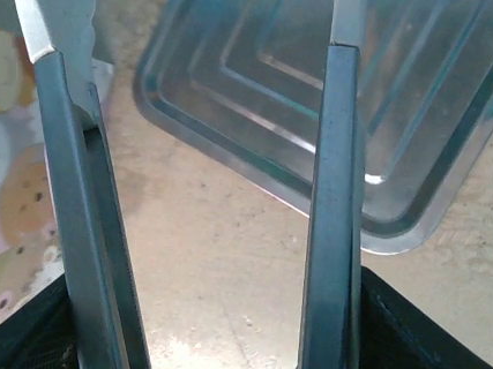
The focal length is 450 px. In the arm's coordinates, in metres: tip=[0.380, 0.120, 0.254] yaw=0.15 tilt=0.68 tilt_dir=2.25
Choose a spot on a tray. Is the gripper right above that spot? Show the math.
Tray: pixel (441, 150)
Where the gripper would land: (352, 210)
Gap right in the picture ≈ 0.059 m
Gap up in the picture ≈ 0.041 m
Picture right, in the arm's axes = (cos(yaw), sin(yaw)) = (cos(0.15), sin(0.15)) = (0.989, 0.149)
Picture up, in the arm's axes = (-sin(yaw), cos(yaw)) = (-0.149, 0.989)
Move = gap right · picture right + gap up · picture up = 0.059 · (0.989, 0.149) + 0.041 · (-0.149, 0.989) = (0.052, 0.049) m
New position = tip + move = (0.380, 0.120) + (0.052, 0.049) = (0.432, 0.169) m
Distance to move = √(0.052² + 0.049²) = 0.071 m
Lined up (within 0.02 m)? 0.071 ≥ 0.02, so no
